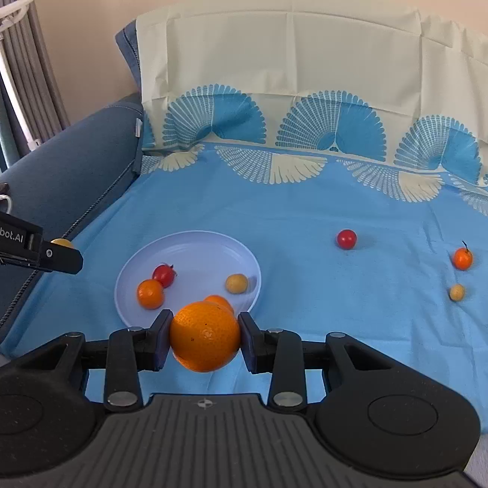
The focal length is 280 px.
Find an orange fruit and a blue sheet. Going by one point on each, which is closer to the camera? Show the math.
Orange fruit: at (204, 331), depth ≈ 11.4 cm
Blue sheet: at (381, 292), depth ≈ 32.8 cm
Comparison: 11.4 < 32.8
Closer: orange fruit
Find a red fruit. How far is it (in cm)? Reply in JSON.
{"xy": [164, 273], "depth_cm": 37.9}
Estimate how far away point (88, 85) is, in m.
0.843
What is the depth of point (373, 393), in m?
0.053
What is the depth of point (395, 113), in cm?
48.5
